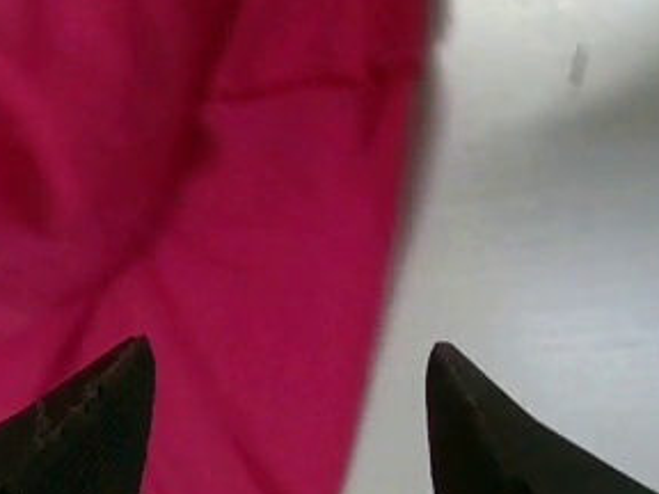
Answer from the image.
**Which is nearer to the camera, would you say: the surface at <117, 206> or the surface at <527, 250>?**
the surface at <527, 250>

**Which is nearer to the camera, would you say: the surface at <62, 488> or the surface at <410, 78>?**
the surface at <62, 488>

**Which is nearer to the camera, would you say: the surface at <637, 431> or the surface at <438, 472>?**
the surface at <438, 472>

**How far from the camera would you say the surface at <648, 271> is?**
180 millimeters

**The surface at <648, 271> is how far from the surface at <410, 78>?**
63 millimeters

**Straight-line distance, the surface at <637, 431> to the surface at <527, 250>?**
47 millimeters

